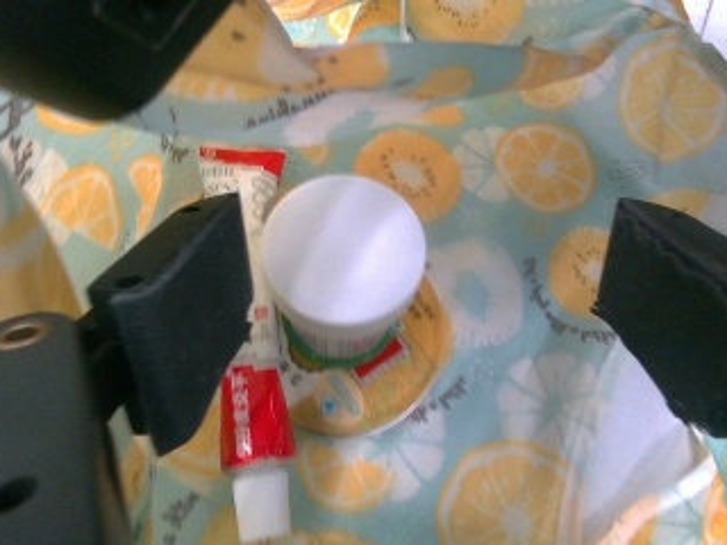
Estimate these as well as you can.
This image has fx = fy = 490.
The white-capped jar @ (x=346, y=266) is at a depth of 12.1 centimetres.
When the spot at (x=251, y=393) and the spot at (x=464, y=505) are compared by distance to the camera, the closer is the spot at (x=251, y=393).
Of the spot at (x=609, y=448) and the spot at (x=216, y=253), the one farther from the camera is the spot at (x=609, y=448).
